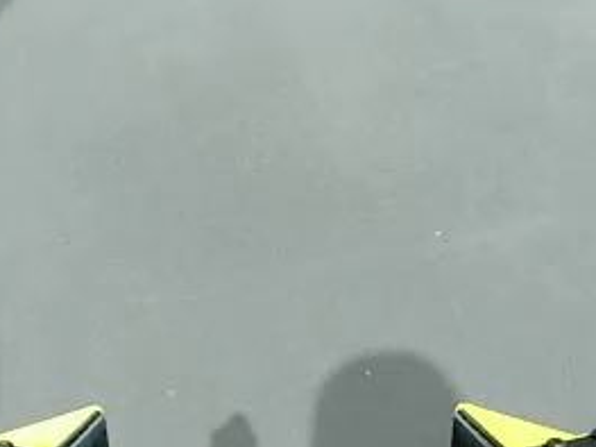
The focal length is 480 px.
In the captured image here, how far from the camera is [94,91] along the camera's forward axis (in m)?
0.327

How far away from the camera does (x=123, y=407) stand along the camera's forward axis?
22.1 centimetres

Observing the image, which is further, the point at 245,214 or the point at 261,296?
the point at 245,214

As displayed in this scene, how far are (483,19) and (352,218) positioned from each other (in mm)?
226

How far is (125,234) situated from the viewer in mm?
269

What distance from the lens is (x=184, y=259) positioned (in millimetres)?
260

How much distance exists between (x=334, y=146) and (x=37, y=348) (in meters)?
0.214

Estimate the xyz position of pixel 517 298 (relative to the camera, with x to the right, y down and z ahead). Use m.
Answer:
(0.121, 0.040, 0.243)

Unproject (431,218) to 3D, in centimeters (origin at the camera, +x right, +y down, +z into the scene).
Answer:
(7.6, -0.3, 26.7)

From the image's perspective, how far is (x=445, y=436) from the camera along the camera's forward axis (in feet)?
0.691

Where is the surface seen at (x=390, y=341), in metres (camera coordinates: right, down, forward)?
(0.047, 0.059, 0.235)

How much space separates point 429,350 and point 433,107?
162 millimetres

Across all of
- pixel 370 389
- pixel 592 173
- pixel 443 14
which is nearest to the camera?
pixel 370 389

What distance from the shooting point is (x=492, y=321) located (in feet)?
0.780

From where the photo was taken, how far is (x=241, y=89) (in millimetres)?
319

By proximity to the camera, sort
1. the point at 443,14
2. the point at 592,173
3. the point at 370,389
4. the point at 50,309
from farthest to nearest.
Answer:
the point at 443,14 > the point at 592,173 > the point at 50,309 > the point at 370,389

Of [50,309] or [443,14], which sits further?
[443,14]

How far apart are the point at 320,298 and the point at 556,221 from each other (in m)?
0.153

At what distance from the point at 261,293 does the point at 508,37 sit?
0.284 m

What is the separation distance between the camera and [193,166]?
0.290 metres

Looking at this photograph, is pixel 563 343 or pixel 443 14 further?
pixel 443 14

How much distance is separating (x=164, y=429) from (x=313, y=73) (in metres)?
0.246

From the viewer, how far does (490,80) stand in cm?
31.9
